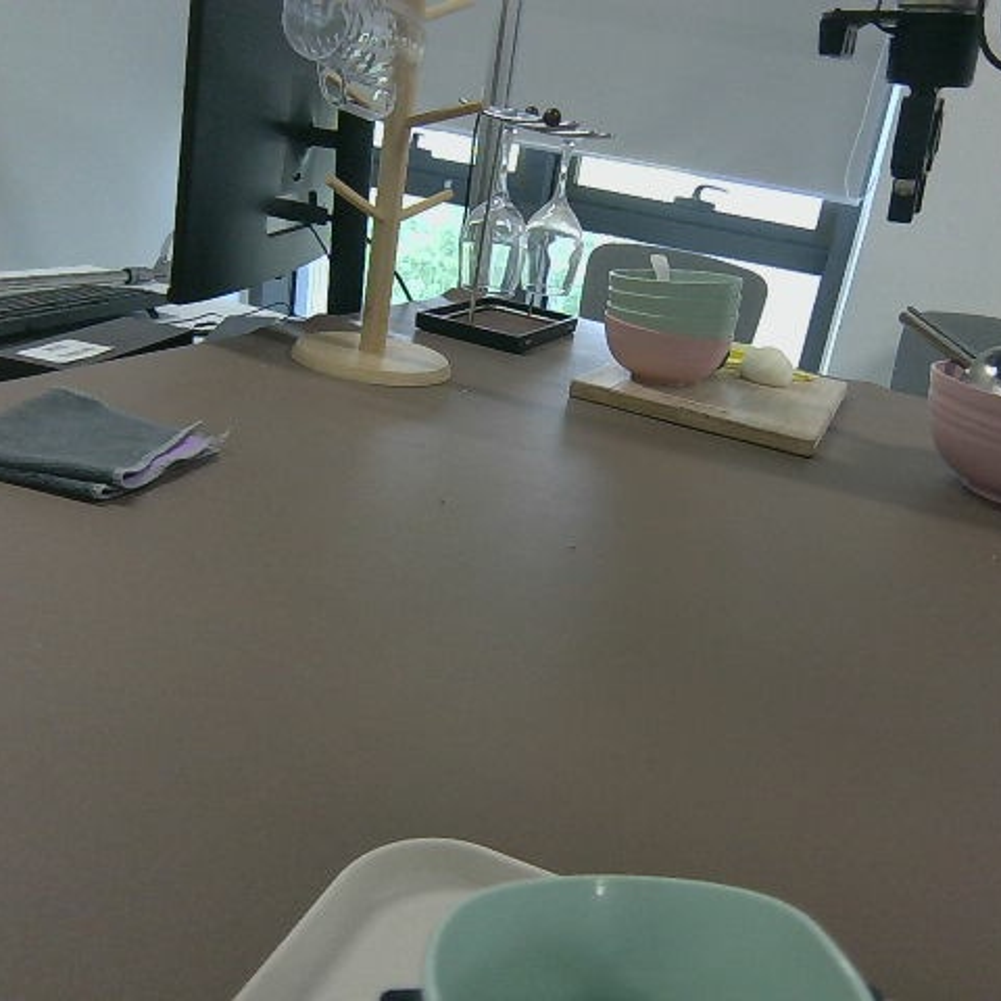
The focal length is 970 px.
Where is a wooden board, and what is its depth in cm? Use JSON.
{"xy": [778, 418], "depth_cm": 92.1}
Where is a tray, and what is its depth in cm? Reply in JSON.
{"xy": [357, 947], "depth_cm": 28.0}
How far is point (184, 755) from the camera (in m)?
0.350
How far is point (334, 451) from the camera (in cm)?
67.6
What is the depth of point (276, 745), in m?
0.363
